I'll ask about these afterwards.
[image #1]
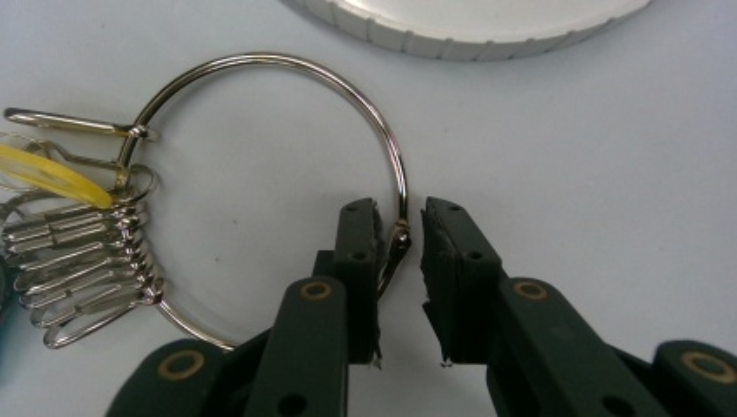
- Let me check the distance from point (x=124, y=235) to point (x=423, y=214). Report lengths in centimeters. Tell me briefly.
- Somewhere around 9 cm.
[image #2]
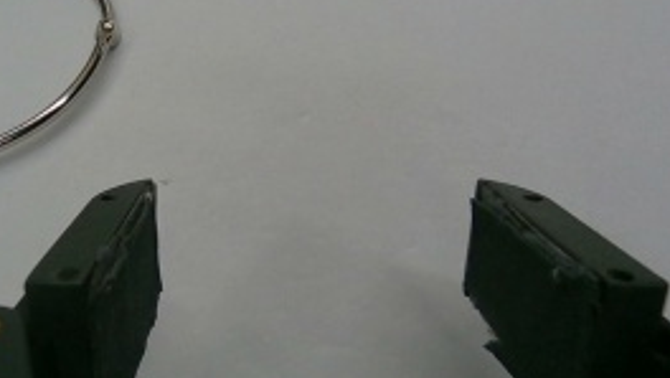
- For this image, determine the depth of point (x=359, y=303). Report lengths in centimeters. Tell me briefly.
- About 12 cm.
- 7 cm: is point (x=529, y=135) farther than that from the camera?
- Yes.
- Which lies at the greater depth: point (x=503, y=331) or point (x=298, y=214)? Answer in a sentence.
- That's point (x=298, y=214).
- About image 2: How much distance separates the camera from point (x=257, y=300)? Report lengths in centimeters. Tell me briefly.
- About 12 cm.
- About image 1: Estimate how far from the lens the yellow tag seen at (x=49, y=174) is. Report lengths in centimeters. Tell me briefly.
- 9 cm.
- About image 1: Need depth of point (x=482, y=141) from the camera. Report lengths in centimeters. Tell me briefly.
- Estimated at 11 cm.
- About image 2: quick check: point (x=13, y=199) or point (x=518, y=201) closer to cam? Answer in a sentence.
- Point (x=518, y=201) is closest.
